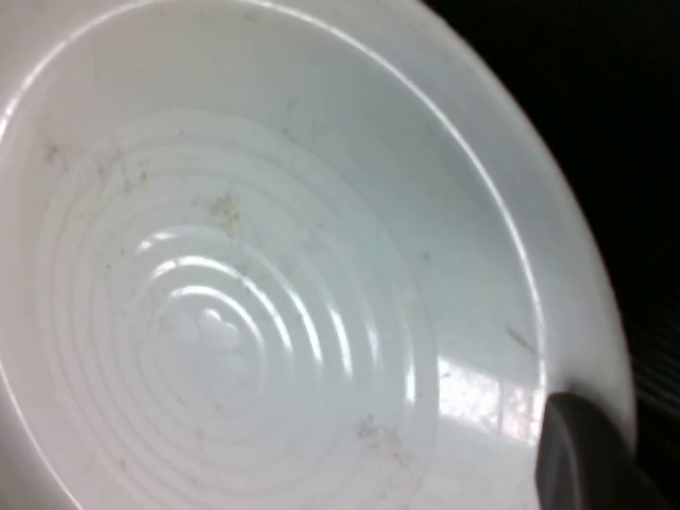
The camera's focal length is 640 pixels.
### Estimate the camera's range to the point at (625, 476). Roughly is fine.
88 millimetres

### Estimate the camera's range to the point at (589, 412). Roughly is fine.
106 millimetres

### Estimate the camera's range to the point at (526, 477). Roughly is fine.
131 millimetres

